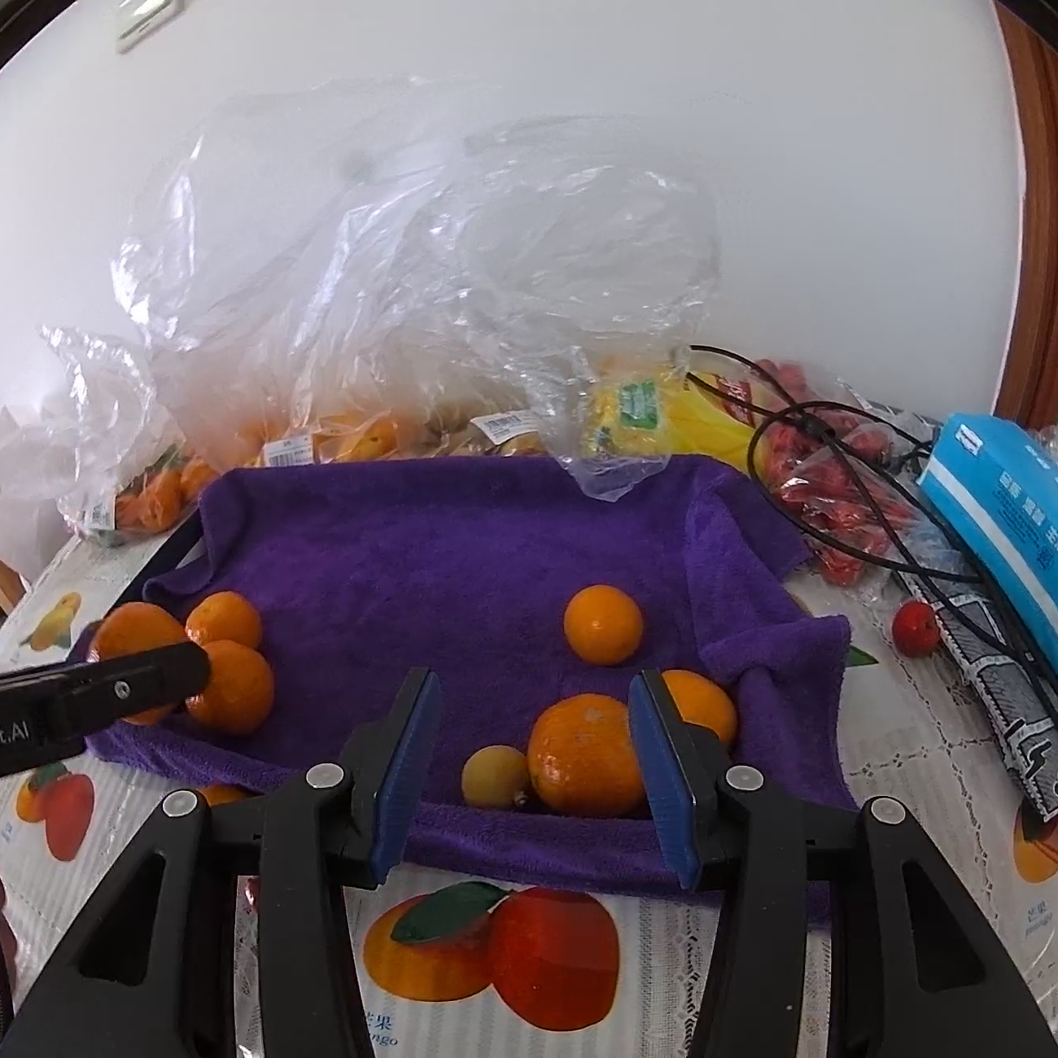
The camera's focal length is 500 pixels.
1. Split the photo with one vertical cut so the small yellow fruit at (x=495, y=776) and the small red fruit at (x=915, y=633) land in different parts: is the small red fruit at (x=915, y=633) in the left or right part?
right
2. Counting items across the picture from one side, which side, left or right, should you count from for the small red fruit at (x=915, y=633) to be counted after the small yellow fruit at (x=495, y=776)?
left
